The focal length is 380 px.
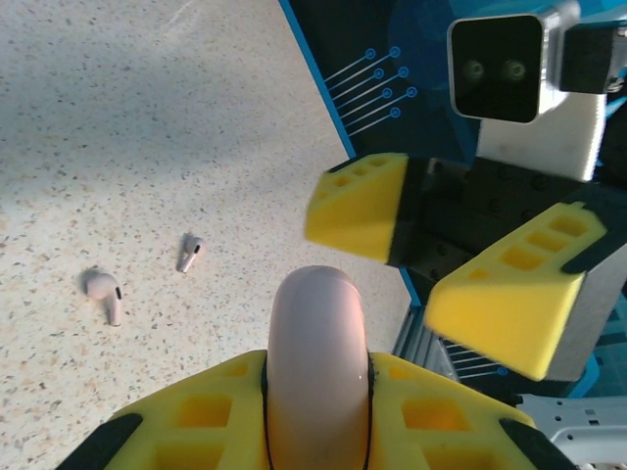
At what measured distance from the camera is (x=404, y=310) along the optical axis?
2.131ft

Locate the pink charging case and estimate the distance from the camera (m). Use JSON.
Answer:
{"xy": [316, 362], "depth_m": 0.068}

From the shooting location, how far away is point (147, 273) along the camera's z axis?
0.864ft

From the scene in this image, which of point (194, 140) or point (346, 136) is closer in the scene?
point (194, 140)

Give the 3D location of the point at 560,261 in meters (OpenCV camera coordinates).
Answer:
(0.070, 0.008, 0.107)

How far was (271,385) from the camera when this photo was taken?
0.228 feet

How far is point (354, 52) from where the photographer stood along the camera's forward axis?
67.5 cm

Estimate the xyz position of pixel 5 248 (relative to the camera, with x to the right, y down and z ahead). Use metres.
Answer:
(-0.162, 0.007, 0.198)

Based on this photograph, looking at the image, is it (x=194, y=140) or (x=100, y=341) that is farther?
(x=194, y=140)

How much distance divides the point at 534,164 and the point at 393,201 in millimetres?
64

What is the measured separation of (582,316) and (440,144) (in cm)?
59.8

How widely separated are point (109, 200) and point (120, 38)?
0.494 ft

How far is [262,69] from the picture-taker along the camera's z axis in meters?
0.50

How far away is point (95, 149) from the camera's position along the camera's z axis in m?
0.26

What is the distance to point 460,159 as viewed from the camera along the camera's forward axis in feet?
2.15

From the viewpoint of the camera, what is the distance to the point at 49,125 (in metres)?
0.24

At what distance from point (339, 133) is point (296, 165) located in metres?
0.22

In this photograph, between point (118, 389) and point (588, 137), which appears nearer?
point (588, 137)
